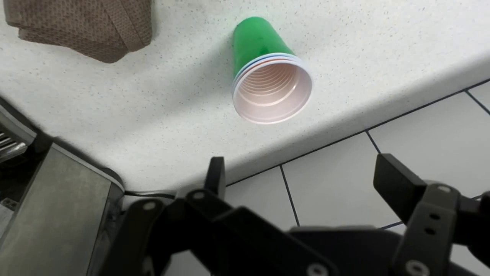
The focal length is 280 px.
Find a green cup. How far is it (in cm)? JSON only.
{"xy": [257, 41], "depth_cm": 31.9}
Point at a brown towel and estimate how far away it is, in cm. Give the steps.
Position in the image: (99, 27)
Endpoints: (19, 31), (151, 31)
Apparent size = 151 - 19 = 132 px
Physical size: about 14.4 cm
Depth = focal length * physical size / apparent size = 280 * 14.4 / 132 = 30.5 cm
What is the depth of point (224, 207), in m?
0.109
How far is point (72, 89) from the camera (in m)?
0.424
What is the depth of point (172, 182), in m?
0.659
